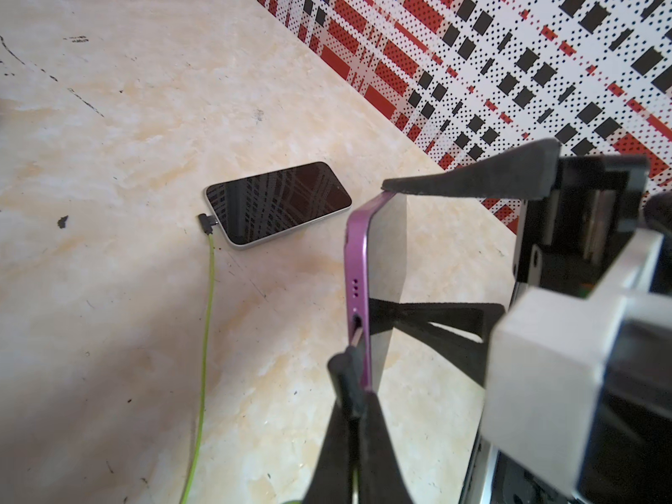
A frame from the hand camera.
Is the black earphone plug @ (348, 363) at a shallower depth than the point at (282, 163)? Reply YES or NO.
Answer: YES
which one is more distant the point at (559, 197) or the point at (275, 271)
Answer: the point at (275, 271)
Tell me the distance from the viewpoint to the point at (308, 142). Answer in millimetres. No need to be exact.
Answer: about 378mm
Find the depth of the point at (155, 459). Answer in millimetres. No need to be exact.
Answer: about 186mm
